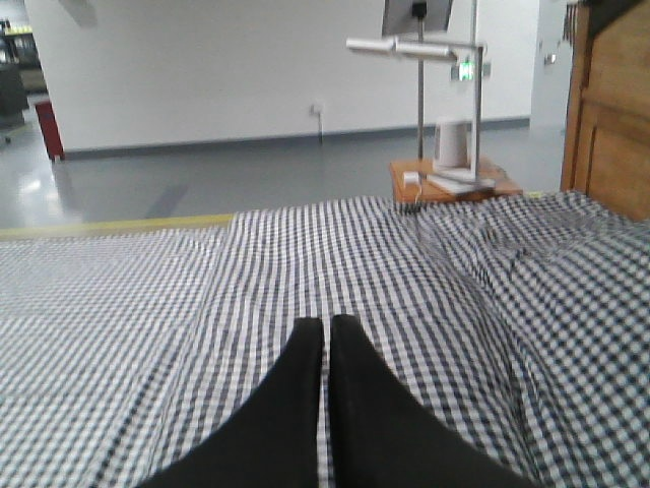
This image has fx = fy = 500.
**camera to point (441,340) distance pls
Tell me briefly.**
About 0.76 m.

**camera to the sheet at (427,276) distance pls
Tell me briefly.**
About 0.95 m.

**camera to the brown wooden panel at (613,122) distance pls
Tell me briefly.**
About 1.24 m.

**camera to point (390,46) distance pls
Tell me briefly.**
About 1.48 m.

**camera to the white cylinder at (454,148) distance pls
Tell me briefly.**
About 1.84 m.

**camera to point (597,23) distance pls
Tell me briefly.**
About 1.27 m.

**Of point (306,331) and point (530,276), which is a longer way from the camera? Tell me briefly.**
The more distant is point (530,276).

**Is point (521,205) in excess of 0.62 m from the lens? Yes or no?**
Yes.

